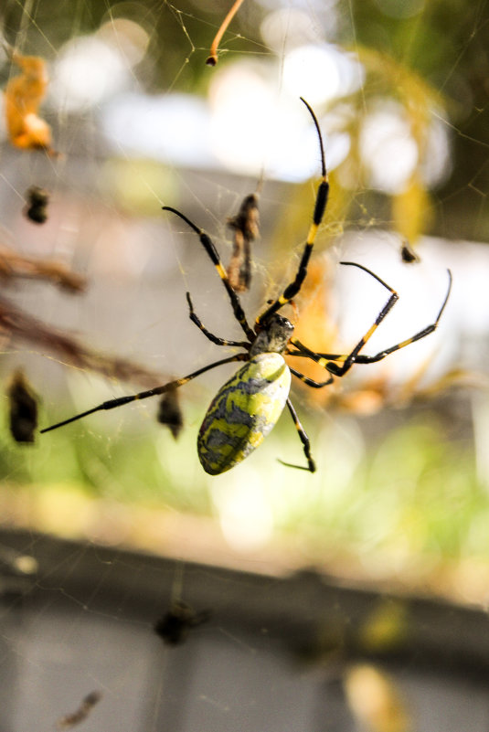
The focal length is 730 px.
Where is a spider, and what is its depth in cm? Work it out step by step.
Location: (263, 360)
Edges: (197, 450), (324, 152)
Apparent size = √((324 − 197)² + (450 − 152)²) = 324 px
Real size ≈ 5.6 cm
Depth = focal length × real size ÷ apparent size = 730 × 5.6 ÷ 324 = 12.6 cm
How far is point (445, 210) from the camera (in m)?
0.189
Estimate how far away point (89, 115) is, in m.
0.146
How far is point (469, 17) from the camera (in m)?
0.171
